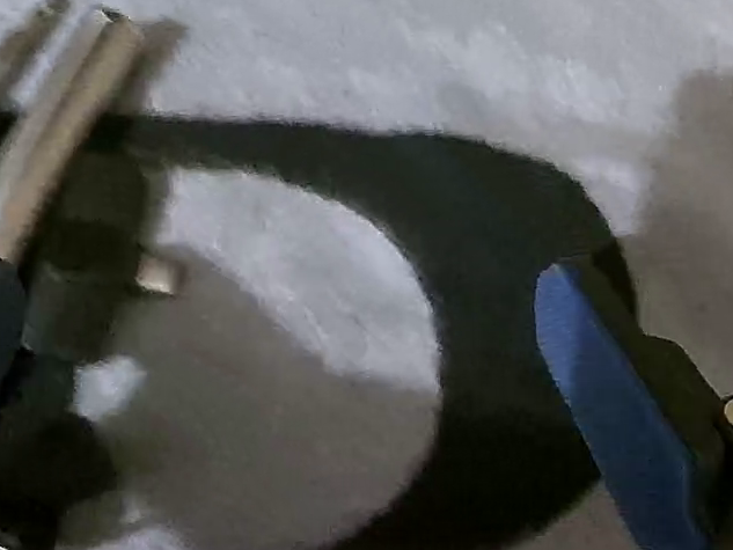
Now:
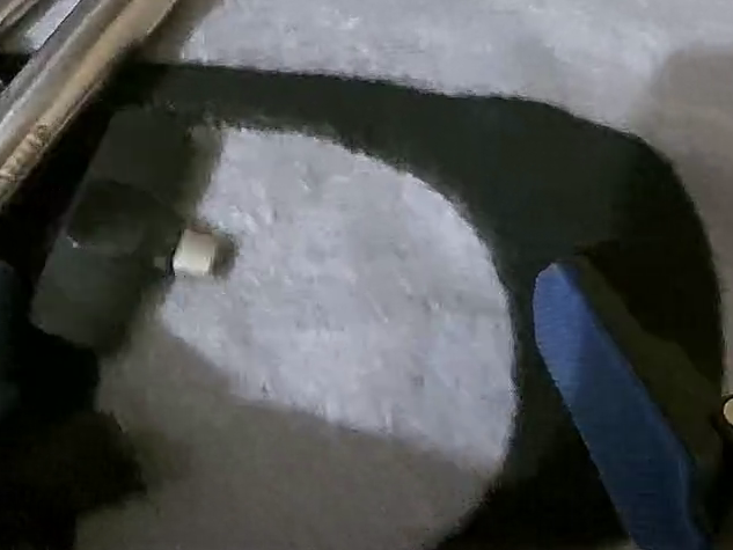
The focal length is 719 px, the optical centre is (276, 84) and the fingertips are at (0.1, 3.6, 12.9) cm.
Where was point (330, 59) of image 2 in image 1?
[272, 108]
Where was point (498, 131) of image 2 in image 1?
[423, 164]
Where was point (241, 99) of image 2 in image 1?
[194, 144]
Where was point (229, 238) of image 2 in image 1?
[185, 265]
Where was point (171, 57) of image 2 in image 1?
[134, 110]
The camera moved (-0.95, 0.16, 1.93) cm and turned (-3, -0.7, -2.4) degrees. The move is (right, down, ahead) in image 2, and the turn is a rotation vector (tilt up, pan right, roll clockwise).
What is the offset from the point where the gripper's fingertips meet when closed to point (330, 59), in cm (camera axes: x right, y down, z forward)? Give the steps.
Same point in image 1: (272, 108)
Lens distortion: small
Corrected for the turn = (272, 108) rotated by (3, 0.7, 2.4) degrees = (281, 70)
Shift in x = 281 − 330 = -49 px
Pixels from centre = 281 − 276 = 5 px
Depth = (focal length × move right − pixels from centre × move ahead) / shift = (719 × (-0.95) − 5 × 1.93) / (-49) = (-683.05 − 9.65) / (-49) = -692.7 / (-49) = 14.1 cm
Right of the camera = (x − centre x) × depth / focal length = (330 − 276) × 14.1 / 719 = 1.1 cm
Down from the camera = (y − centre y) × depth / focal length = (59 − 84) × 14.1 / 719 = -0.5 cm
Offset = (right, down, depth) − fingertips = (1.1, -0.5, 14.1) − (0.1, 3.6, 12.9) = (1.0, -4.1, 1.2) cm
Between the fingers? no
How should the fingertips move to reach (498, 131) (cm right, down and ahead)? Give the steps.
Same point in image 1: (423, 164)
Lens distortion: small
Corrected for the turn = (423, 164) rotated by (3, 0.7, 2.4) degrees = (429, 132)
Shift in x = 429 − 498 = -69 px
Pixels from centre = 429 − 276 = 153 px
Depth = (focal length × move right − pixels from centre × move ahead) / shift = (719 × (-0.95) − 153 × 1.93) / (-69) = (-683.05 − 295.29) / (-69) = -978.34 / (-69) = 14.2 cm
Right of the camera ≈ 4.6 cm
Down from the camera ≈ 1.0 cm
Offset = (right, down, depth) − fingertips = (4.6, 1.0, 14.2) − (0.1, 3.6, 12.9) = (4.5, -2.6, 1.3) cm
Between the fingers? no
